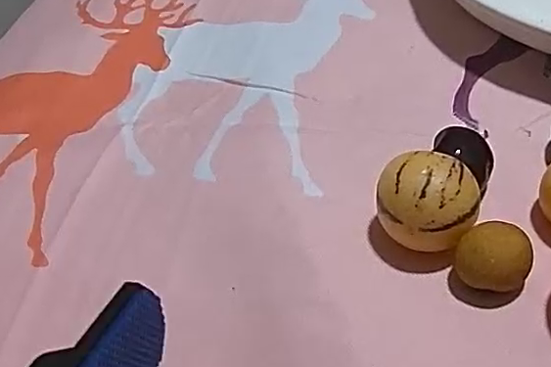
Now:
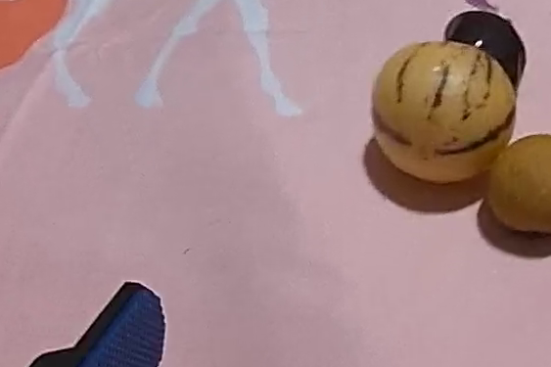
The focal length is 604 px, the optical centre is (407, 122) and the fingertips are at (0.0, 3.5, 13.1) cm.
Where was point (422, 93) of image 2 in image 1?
[412, 188]
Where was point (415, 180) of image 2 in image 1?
[405, 249]
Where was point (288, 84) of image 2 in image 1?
[313, 172]
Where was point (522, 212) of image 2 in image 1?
[477, 276]
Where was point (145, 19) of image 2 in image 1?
[198, 107]
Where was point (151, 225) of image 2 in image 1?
[204, 269]
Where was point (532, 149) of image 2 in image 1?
[488, 231]
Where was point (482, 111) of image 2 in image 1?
[453, 203]
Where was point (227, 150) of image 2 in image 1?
[265, 218]
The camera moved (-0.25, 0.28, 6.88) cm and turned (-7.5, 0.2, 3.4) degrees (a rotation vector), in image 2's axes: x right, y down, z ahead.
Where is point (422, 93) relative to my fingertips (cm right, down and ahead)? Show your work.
Same point in image 1: (412, 188)
Lens distortion: too large to triangulate
Depth ≈ 15.7 cm
Right of the camera = (x - centre x) * depth / focal length = (422 - 407) * 15.7 / 604 = 0.4 cm
Down from the camera = (y - centre y) * depth / focal length = (93 - 122) * 15.7 / 604 = -0.8 cm
Offset = (right, down, depth) - fingertips = (0.4, -0.8, 15.7) - (0.0, 3.5, 13.1) = (0.4, -4.3, 2.6) cm
If I closed now, would that point be between the fingertips? no
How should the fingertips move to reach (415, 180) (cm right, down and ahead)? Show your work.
Same point in image 1: (405, 249)
Lens distortion: too large to triangulate
Depth ≈ 17.8 cm
Right of the camera = (x - centre x) * depth / focal length = (415 - 407) * 17.8 / 604 = 0.2 cm
Down from the camera = (y - centre y) * depth / focal length = (180 - 122) * 17.8 / 604 = 1.7 cm
Offset = (right, down, depth) - fingertips = (0.2, 1.7, 17.8) - (0.0, 3.5, 13.1) = (0.2, -1.8, 4.7) cm
If I closed now, would that point be between the fingertips? no
